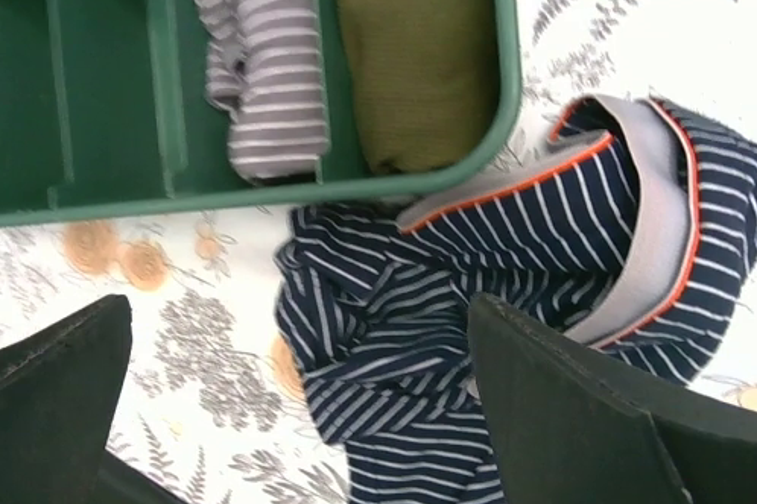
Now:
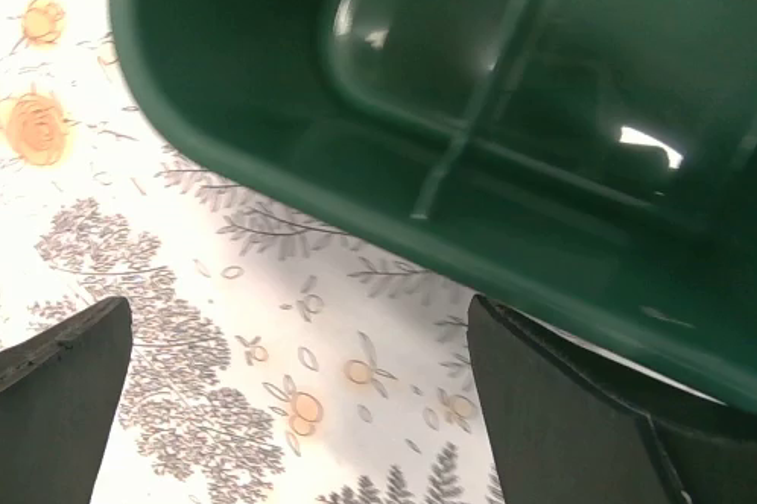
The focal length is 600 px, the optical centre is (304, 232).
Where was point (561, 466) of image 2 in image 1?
on the gripper
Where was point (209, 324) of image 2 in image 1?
out of view
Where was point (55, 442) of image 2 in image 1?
on the gripper
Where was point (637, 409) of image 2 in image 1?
on the gripper
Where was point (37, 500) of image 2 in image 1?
on the gripper
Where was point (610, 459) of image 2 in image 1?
on the gripper
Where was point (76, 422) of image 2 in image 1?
on the gripper
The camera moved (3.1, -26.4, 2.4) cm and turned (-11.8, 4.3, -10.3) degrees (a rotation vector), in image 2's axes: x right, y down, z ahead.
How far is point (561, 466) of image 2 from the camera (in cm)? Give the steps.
Match in image 1: it moves with the camera, so can't triangulate
Depth ≈ 9.5 cm
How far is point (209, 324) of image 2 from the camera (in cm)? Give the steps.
Match in image 1: out of view, so can't triangulate
Depth ≈ 21.1 cm
